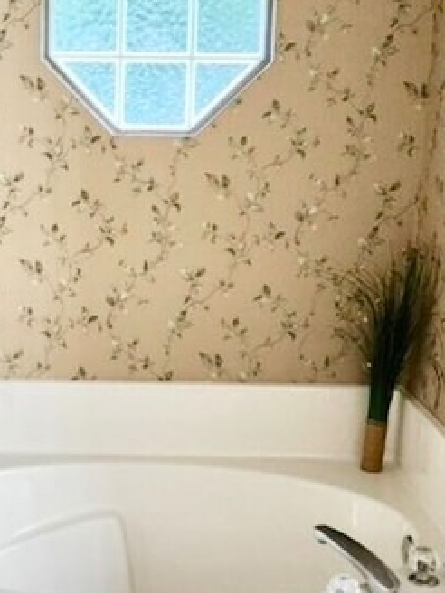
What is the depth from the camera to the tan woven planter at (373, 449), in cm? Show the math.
Opposite edges: (376, 421), (370, 474)
True size across the line of sight ≈ 13.9 cm
Apparent size = √((376 − 370)² + (474 − 421)²) = 53 px
Focal length ≈ 900 px
Distance = focal length × true size ÷ apparent size = 900 × 13.9 ÷ 53 = 236.0 cm
